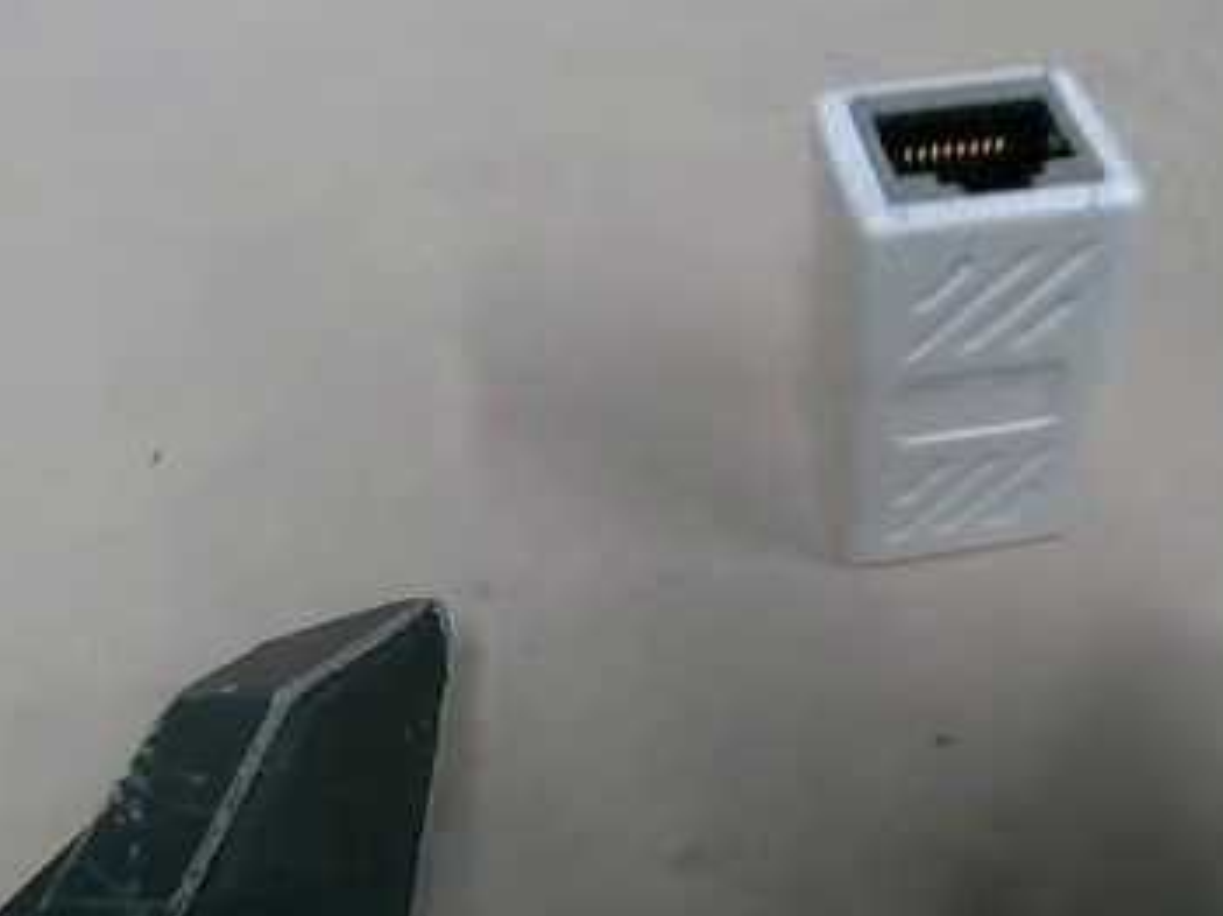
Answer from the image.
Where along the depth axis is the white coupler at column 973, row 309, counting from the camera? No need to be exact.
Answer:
10 cm.
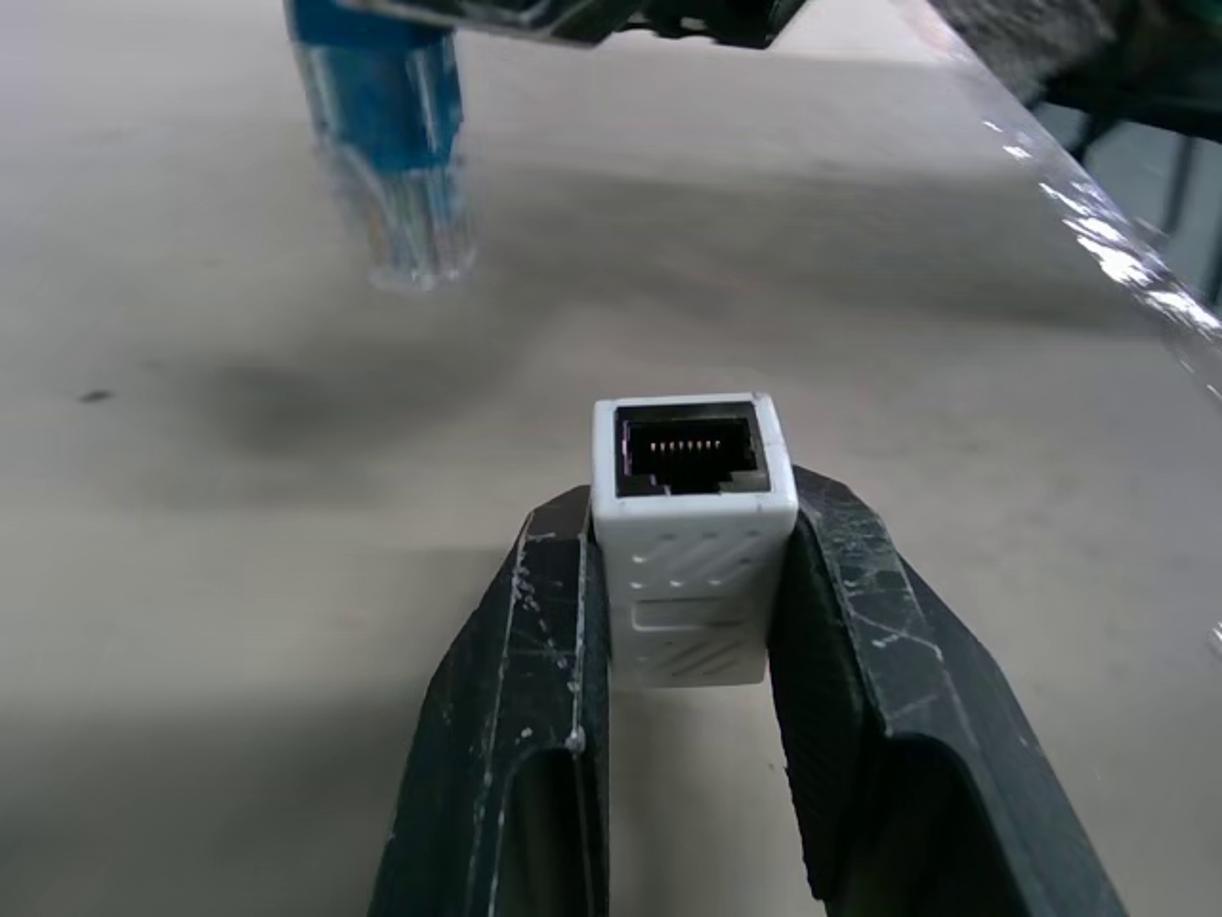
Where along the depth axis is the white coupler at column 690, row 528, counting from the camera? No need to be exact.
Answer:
8 cm.
